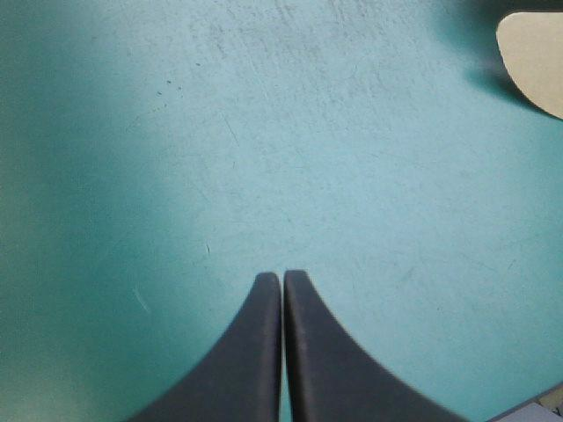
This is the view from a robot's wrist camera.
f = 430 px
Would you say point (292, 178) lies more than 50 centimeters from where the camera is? no
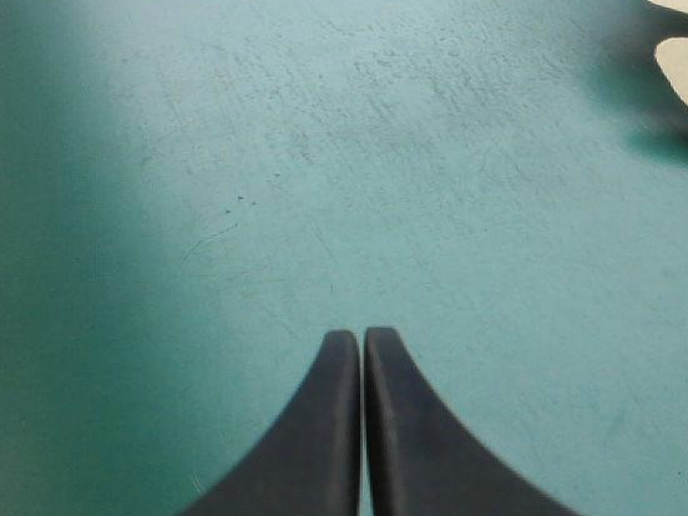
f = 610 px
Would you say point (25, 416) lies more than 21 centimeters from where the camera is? yes
